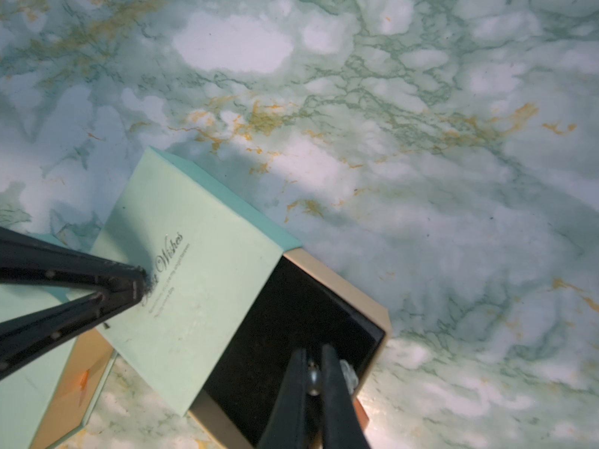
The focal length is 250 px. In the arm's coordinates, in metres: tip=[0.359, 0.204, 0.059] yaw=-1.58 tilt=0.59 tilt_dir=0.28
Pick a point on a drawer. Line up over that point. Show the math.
Drawer: at (280, 330)
Spot straight below the gripper: (320, 325)
Gap right in the image ≈ -0.013 m
Gap up in the image ≈ 0.006 m
Image right, in the arm's axes = (cos(yaw), sin(yaw)) = (cos(-1.58), sin(-1.58)) = (-0.009, -1.000)
Image up, in the arm's axes = (-sin(yaw), cos(yaw)) = (1.000, -0.009)
Move = gap right × image right + gap up × image up = -0.013 × (-0.009, -1.000) + 0.006 × (1.000, -0.009) = (0.006, 0.013) m
Goal = tip + move = (0.359, 0.204) + (0.006, 0.013) = (0.365, 0.217) m
Distance to move = √(0.006² + 0.013²) = 0.014 m
Lined up before the move (within 0.02 m)? 0.014 < 0.02, so yes
